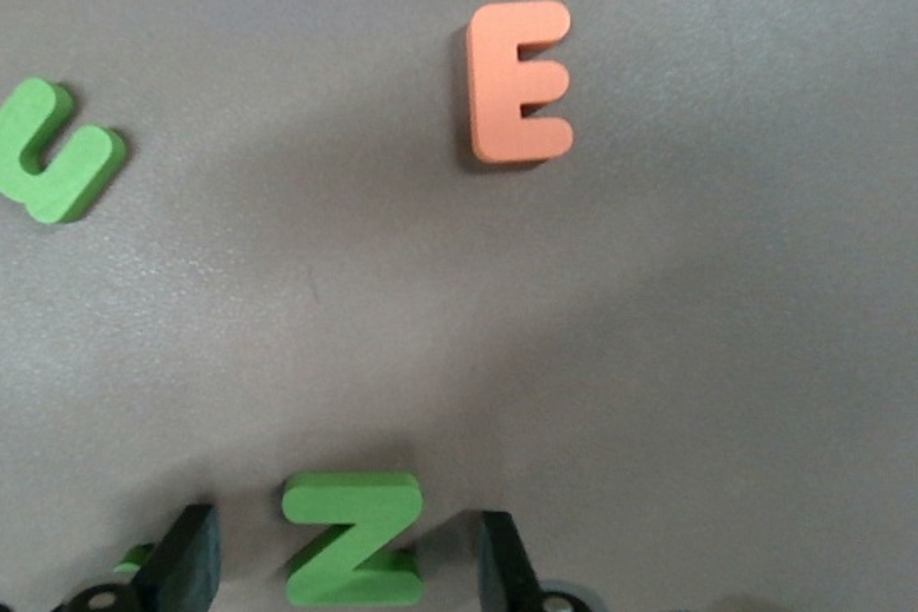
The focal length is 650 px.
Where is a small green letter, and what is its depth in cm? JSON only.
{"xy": [343, 571], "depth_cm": 14.9}
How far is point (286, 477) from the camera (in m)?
0.152
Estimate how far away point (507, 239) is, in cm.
14.5
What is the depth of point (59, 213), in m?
0.135
